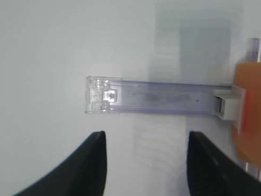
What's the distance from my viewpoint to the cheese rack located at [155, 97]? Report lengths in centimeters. Roughly 27.8 cm from the viewpoint.
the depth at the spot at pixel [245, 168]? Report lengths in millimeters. Looks like 285 mm.
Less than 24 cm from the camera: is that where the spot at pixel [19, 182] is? no
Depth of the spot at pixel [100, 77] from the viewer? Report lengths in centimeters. 27.8 cm from the camera.
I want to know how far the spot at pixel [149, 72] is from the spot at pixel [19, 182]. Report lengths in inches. Somewhere around 7.4 in.
